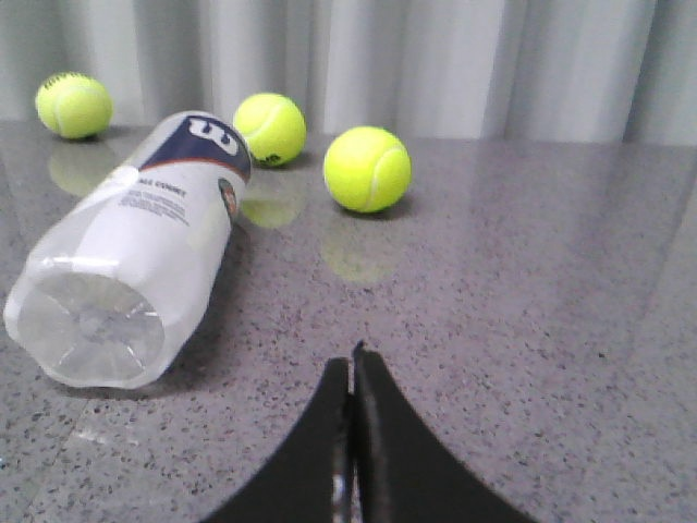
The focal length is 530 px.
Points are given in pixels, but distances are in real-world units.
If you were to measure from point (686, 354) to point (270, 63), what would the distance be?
1.663 ft

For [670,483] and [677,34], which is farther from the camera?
[677,34]

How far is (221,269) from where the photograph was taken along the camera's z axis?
331 mm

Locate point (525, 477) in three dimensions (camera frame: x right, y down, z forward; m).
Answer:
(0.068, 0.087, 0.205)

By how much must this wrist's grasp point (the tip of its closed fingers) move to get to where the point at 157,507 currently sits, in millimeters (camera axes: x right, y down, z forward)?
(-67, 57, 69)

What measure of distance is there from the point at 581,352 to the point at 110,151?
454 millimetres

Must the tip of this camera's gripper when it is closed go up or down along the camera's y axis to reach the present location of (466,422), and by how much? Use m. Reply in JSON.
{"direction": "down", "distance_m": 0.042}

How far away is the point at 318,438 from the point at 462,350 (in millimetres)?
203

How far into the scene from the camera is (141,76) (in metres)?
0.599

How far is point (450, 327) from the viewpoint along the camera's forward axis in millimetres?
289

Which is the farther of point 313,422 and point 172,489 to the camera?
point 172,489

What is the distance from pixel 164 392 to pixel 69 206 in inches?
9.17

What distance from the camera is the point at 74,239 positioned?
0.211 meters

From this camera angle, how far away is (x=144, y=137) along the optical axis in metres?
0.575

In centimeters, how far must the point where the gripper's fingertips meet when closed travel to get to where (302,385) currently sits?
13.1

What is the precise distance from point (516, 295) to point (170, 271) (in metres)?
0.204

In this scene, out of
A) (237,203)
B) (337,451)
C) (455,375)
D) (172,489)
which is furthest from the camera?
(237,203)

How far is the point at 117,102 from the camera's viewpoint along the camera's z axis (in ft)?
2.041

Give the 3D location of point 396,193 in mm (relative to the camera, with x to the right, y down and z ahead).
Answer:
(39, -42, 404)

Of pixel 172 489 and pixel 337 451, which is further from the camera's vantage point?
pixel 172 489

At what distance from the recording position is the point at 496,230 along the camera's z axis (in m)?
0.407

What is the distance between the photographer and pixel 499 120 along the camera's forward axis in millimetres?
658

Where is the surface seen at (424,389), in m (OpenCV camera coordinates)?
(0.036, 0.064, 0.245)

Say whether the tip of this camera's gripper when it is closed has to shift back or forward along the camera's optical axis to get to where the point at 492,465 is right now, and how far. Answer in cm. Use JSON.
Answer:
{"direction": "forward", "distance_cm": 9.3}

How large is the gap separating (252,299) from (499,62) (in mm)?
453

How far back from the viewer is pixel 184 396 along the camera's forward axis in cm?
23.4

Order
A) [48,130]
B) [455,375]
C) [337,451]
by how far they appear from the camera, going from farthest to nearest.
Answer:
1. [48,130]
2. [455,375]
3. [337,451]
